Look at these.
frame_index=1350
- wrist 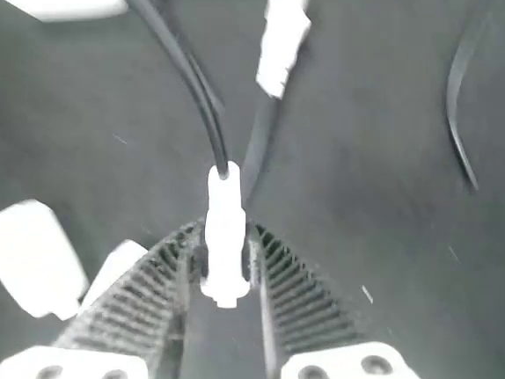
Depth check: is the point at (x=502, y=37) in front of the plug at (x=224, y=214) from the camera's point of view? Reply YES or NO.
NO
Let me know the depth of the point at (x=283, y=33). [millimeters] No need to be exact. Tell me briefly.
Roughly 210 millimetres.
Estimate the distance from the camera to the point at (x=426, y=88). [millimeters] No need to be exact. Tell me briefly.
The camera is 220 millimetres from the point at (x=426, y=88).
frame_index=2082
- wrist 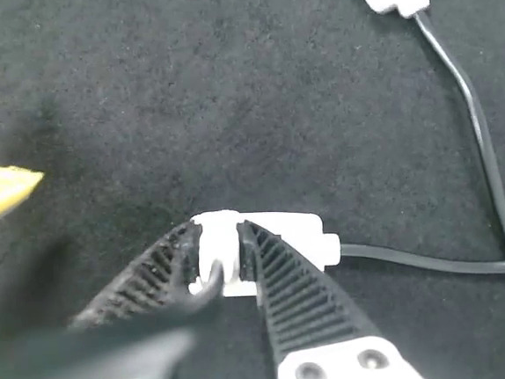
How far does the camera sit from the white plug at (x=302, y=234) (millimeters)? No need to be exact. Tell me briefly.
Somewhere near 152 millimetres.
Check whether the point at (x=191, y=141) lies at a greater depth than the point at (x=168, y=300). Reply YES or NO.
YES
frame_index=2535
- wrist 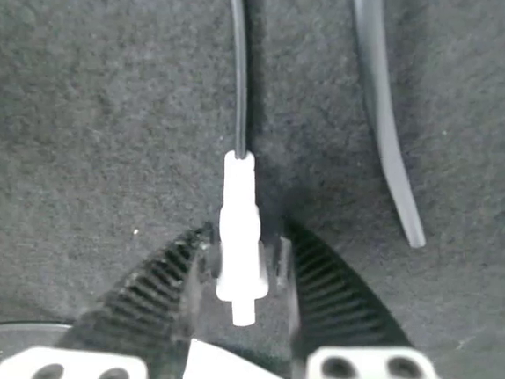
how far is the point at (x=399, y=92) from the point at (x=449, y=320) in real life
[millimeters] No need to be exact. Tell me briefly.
Roughly 93 millimetres in a straight line.
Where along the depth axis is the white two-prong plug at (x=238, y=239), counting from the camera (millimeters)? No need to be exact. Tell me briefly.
I'd say 112 millimetres.
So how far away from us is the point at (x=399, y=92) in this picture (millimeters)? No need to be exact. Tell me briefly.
Maybe 94 millimetres.
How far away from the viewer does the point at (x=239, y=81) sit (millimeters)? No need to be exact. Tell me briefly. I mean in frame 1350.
Around 216 millimetres.
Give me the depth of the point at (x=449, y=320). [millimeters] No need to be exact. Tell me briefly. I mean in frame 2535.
It's roughly 145 millimetres from the lens.
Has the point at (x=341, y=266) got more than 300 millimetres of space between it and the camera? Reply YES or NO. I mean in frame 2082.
NO
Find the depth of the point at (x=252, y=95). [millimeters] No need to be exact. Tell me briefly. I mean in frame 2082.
It's about 170 millimetres away.
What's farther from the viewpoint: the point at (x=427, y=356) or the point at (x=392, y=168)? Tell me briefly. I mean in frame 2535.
The more distant is the point at (x=427, y=356).
